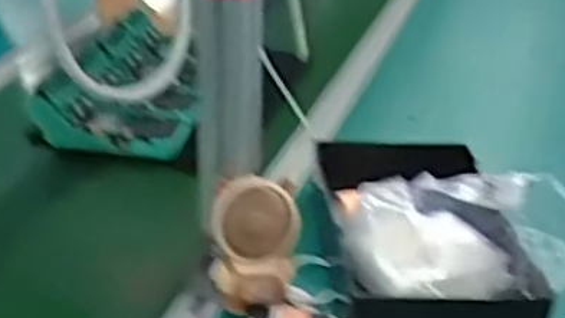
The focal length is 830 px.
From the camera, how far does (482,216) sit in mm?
767

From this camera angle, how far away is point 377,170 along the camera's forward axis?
863 mm

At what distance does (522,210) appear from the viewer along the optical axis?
725 mm

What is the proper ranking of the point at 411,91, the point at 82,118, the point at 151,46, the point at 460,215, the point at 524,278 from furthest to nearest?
1. the point at 411,91
2. the point at 151,46
3. the point at 82,118
4. the point at 460,215
5. the point at 524,278

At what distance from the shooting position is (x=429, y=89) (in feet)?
7.638

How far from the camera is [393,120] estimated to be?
7.681ft

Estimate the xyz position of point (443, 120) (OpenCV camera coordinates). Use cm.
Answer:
(46.1, -11.1, 239.3)

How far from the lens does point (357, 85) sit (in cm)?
225.8

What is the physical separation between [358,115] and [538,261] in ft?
5.334

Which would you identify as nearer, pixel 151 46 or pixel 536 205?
pixel 536 205

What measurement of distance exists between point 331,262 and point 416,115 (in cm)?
164.5

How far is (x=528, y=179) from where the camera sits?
702mm

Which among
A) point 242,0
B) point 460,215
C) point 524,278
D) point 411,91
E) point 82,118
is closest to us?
point 242,0

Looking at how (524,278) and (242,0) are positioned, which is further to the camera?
(524,278)

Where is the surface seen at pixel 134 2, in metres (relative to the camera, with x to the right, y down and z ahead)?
(-0.230, -0.244, 1.287)

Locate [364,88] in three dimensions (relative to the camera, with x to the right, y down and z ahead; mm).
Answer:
(224, -192, 2276)

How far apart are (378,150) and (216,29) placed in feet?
0.895

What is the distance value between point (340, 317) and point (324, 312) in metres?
0.017

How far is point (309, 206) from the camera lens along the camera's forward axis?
2.695 ft

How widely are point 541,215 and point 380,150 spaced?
0.642 feet

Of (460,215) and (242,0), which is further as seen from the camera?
(460,215)

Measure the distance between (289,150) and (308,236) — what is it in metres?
0.176

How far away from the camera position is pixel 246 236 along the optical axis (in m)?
0.665
